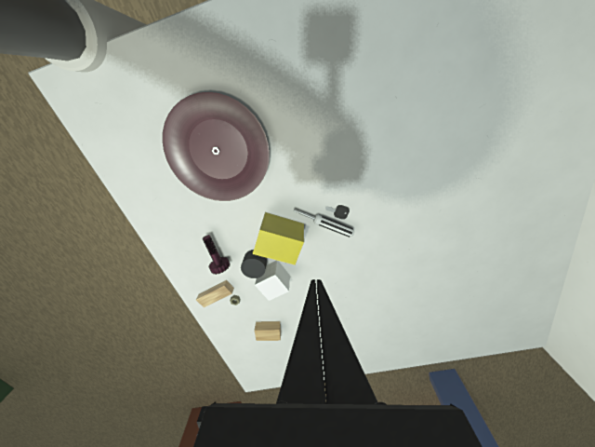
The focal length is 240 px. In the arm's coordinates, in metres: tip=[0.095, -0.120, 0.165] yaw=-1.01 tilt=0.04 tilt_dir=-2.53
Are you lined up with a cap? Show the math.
Cap: at (253, 264)
Going straight down, the gripper lands at: (307, 175)
Error right in the image ≈ -0.099 m
Error up in the image ≈ -0.159 m
Image right, in the arm's axes = (cos(yaw), sin(yaw)) = (cos(-1.01), sin(-1.01)) = (0.532, -0.847)
Image up, in the arm's axes = (-sin(yaw), cos(yaw)) = (0.847, 0.532)
Move = error right × image right + error up × image up = -0.099 × (0.532, -0.847) + (-0.159) × (0.847, 0.532) = (-0.187, -0.001) m
Target = tip + move = (0.095, -0.120) + (-0.187, -0.001) = (-0.092, -0.121) m
Distance to move = √((-0.187)² + (-0.001)²) = 0.187 m
Lined up (within 0.02 m)? 0.187 ≥ 0.02, so no
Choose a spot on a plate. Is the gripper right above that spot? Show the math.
Plate: at (207, 131)
Going straight down, the gripper lands at: (307, 175)
Error right in the image ≈ -0.151 m
Error up in the image ≈ 0.070 m
Image right, in the arm's axes = (cos(yaw), sin(yaw)) = (cos(-1.01), sin(-1.01)) = (0.532, -0.847)
Image up, in the arm's axes = (-sin(yaw), cos(yaw)) = (0.847, 0.532)
Move = error right × image right + error up × image up = -0.151 × (0.532, -0.847) + 0.070 × (0.847, 0.532) = (-0.021, 0.165) m
Target = tip + move = (0.095, -0.120) + (-0.021, 0.165) = (0.074, 0.045) m
Distance to move = √((-0.021)² + 0.165²) = 0.166 m
Lined up (within 0.02 m)? 0.166 ≥ 0.02, so no
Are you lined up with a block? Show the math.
Block: at (280, 238)
Going straight down, the gripper lands at: (307, 175)
Error right in the image ≈ -0.043 m
Error up in the image ≈ -0.082 m
Image right, in the arm's axes = (cos(yaw), sin(yaw)) = (cos(-1.01), sin(-1.01)) = (0.532, -0.847)
Image up, in the arm's axes = (-sin(yaw), cos(yaw)) = (0.847, 0.532)
Move = error right × image right + error up × image up = -0.043 × (0.532, -0.847) + (-0.082) × (0.847, 0.532) = (-0.092, -0.007) m
Target = tip + move = (0.095, -0.120) + (-0.092, -0.007) = (0.003, -0.127) m
Distance to move = √((-0.092)² + (-0.007)²) = 0.092 m
Lined up (within 0.02 m)? 0.092 ≥ 0.02, so no
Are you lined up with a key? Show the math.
Key: at (339, 211)
Going straight down, the gripper lands at: (307, 175)
Error right in the image ≈ 0.059 m
Error up in the image ≈ -0.064 m
Image right, in the arm's axes = (cos(yaw), sin(yaw)) = (cos(-1.01), sin(-1.01)) = (0.532, -0.847)
Image up, in the arm's axes = (-sin(yaw), cos(yaw)) = (0.847, 0.532)
Move = error right × image right + error up × image up = 0.059 × (0.532, -0.847) + (-0.064) × (0.847, 0.532) = (-0.023, -0.084) m
Target = tip + move = (0.095, -0.120) + (-0.023, -0.084) = (0.072, -0.204) m
Distance to move = √((-0.023)² + (-0.084)²) = 0.087 m
Lined up (within 0.02 m)? 0.087 ≥ 0.02, so no
